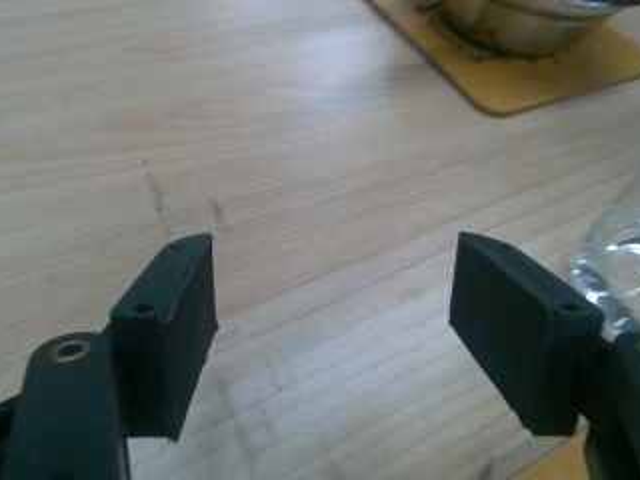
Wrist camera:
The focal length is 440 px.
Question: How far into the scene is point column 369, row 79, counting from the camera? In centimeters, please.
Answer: 23.3 cm from the camera.

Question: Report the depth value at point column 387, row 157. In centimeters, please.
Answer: 20.2 cm, roughly.

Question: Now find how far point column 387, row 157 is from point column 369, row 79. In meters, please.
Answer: 0.057 m

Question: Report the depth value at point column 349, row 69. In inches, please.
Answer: It's roughly 9.3 in from the lens.

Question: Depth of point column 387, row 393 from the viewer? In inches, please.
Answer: Depth: 5.6 in.

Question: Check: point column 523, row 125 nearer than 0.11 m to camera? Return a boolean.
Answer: false

